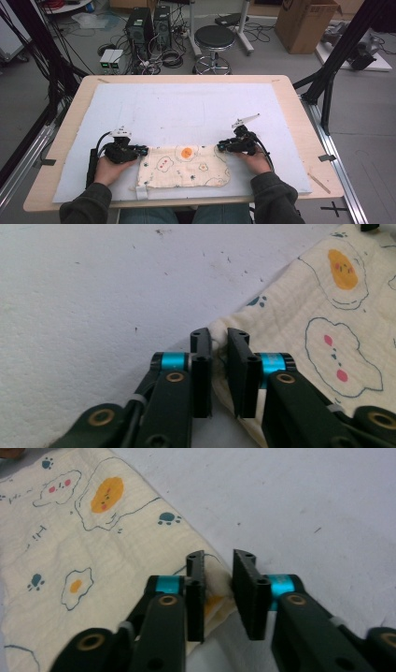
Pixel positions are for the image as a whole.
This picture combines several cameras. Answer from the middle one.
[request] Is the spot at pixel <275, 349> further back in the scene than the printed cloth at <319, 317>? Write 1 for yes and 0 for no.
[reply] 0
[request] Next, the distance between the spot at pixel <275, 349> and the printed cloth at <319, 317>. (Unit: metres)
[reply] About 0.053 metres
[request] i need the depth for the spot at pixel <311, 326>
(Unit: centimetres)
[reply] About 13.2 centimetres
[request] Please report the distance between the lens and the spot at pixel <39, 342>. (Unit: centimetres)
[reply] About 9.8 centimetres
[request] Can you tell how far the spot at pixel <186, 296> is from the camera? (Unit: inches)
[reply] About 5.3 inches
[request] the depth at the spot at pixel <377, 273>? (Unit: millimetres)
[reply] About 196 millimetres
